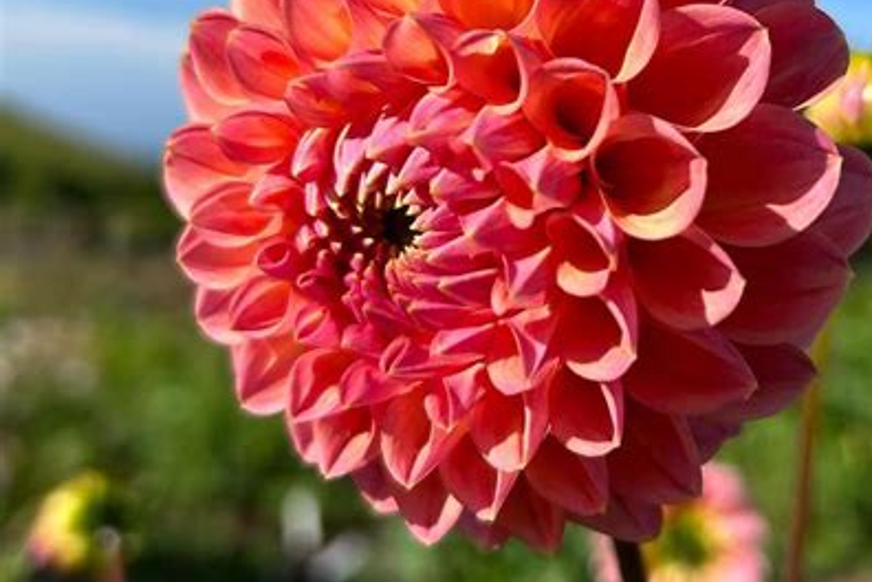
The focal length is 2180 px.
[request] Please work out how wide the dahlia petal @ (x=767, y=177) is. Measure in centimetres.
[reply] 2.1 cm
[request] The dahlia petal @ (x=767, y=177) to the orange-tinged petal @ (x=703, y=69), how far (centimetres)?
[reply] 1.7 cm
[request] Width across the orange-tinged petal @ (x=703, y=69), please. Measure in centimetres.
[reply] 1.8 cm
[request] distance from camera to the orange-tinged petal @ (x=703, y=69) (centimetres)?
[reply] 30.0 cm
